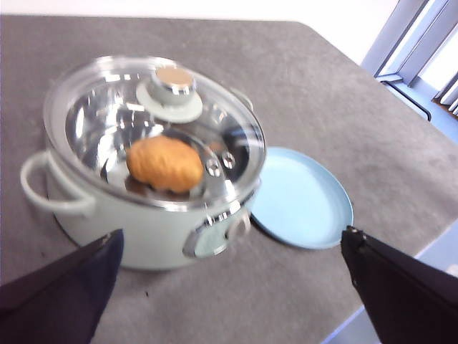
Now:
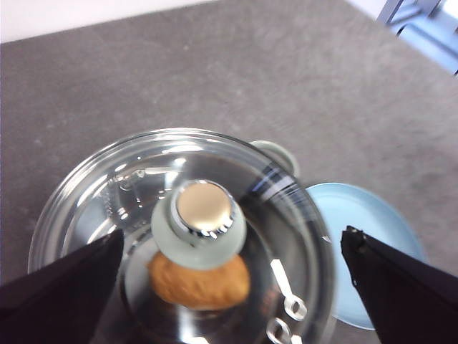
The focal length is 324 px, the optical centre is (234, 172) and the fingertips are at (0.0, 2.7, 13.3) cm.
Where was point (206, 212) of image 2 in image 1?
[176, 80]
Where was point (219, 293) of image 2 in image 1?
[178, 168]
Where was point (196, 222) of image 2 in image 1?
[168, 82]
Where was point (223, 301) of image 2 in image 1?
[180, 176]
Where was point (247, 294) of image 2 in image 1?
[199, 177]
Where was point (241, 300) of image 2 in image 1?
[194, 182]
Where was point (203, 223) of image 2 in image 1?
[172, 85]
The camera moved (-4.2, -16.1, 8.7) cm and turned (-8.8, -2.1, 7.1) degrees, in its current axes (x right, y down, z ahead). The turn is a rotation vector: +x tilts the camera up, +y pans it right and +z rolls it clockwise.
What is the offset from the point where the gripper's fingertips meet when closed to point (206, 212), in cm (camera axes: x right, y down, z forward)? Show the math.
In image 1: (176, 80)
Lens distortion: small
Corrected for the turn = (176, 80) rotated by (8.8, 2.1, -7.1) degrees = (171, 32)
Parallax in y = 32 - 212 = -180 px
Pixels from centre = 32 - 172 = -140 px
Depth = (focal length · move down - pixels from centre · move ahead) / parallax = (324 · (-16.1) - (-140) · 8.7) / (-180) = (-5216.4 - (-1218)) / (-180) = -3998.4 / (-180) = 22.2 cm
Right of the camera = (x - centre x) · depth / focal length = (206 - 234) · 22.2 / 324 = -1.9 cm
Down from the camera = (y - centre y) · depth / focal length = (212 - 172) · 22.2 / 324 = 2.7 cm
Offset = (right, down, depth) - fingertips = (-1.9, 2.7, 22.2) - (0.0, 2.7, 13.3) = (-1.9, 0.0, 8.9) cm
Is that point where the fingertips would close? no
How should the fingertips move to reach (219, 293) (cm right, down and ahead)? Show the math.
In image 1: (178, 168)
Lens distortion: small
Corrected for the turn = (178, 168) rotated by (8.8, 2.1, -7.1) degrees = (186, 124)
Parallax in y = 124 - 293 = -169 px
Pixels from centre = 124 - 172 = -48 px
Depth = (focal length · move down - pixels from centre · move ahead) / parallax = (324 · (-16.1) - (-48) · 8.7) / (-169) = (-5216.4 - (-417.6)) / (-169) = -4798.8 / (-169) = 28.4 cm
Right of the camera = (x - centre x) · depth / focal length = (219 - 234) · 28.4 / 324 = -1.3 cm
Down from the camera = (y - centre y) · depth / focal length = (293 - 172) · 28.4 / 324 = 10.6 cm
Offset = (right, down, depth) - fingertips = (-1.3, 10.6, 28.4) - (0.0, 2.7, 13.3) = (-1.3, 7.9, 15.1) cm
Is that point where the fingertips would close? no
